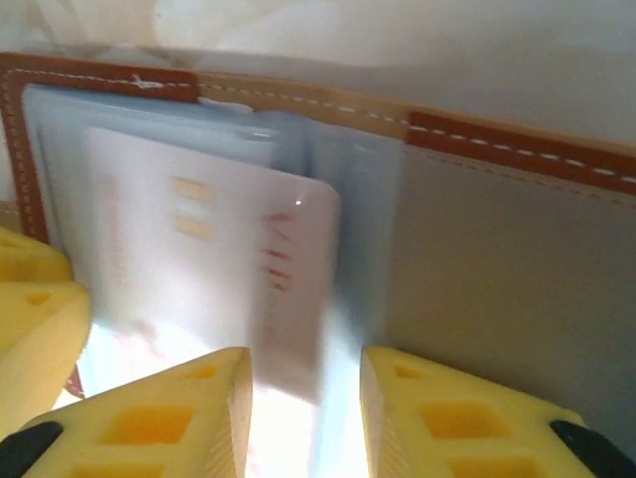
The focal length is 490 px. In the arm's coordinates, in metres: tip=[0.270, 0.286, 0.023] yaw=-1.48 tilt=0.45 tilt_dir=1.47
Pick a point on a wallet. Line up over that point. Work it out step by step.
Wallet: at (515, 255)
Going straight down, the gripper lands at: (307, 369)
Gap right in the image ~ 0.033 m
Gap up in the image ~ 0.030 m
Image right, in the arm's axes = (cos(yaw), sin(yaw)) = (cos(-1.48), sin(-1.48)) = (0.091, -0.996)
Image up, in the arm's axes = (-sin(yaw), cos(yaw)) = (0.996, 0.091)
Move = gap right * image right + gap up * image up = 0.033 * (0.091, -0.996) + 0.030 * (0.996, 0.091) = (0.033, -0.030) m
Goal = tip + move = (0.270, 0.286) + (0.033, -0.030) = (0.303, 0.256) m
Distance to move = sqrt(0.033**2 + (-0.030)**2) = 0.045 m
Already lined up (within 0.02 m)? 0.045 >= 0.02, so no
